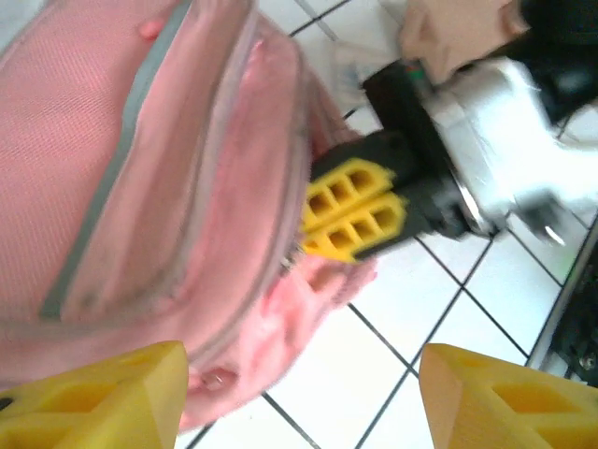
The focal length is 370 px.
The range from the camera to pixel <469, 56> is 15.7 in.
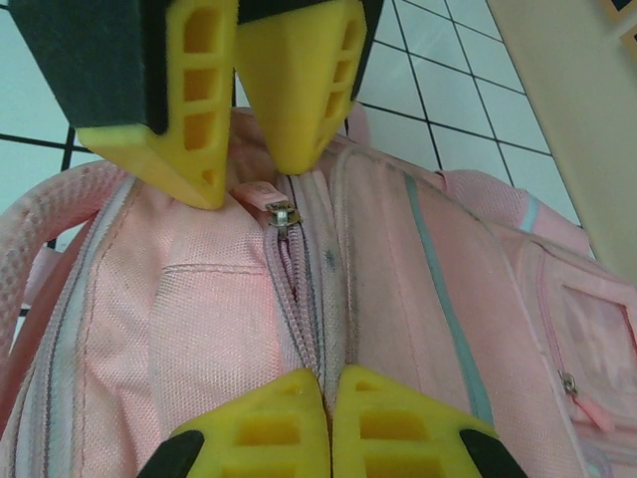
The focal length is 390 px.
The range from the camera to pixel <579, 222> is 17.6 in.
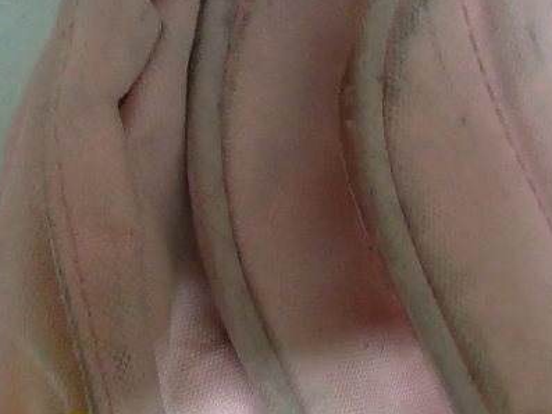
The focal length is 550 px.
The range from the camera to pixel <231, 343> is 4.2 in.
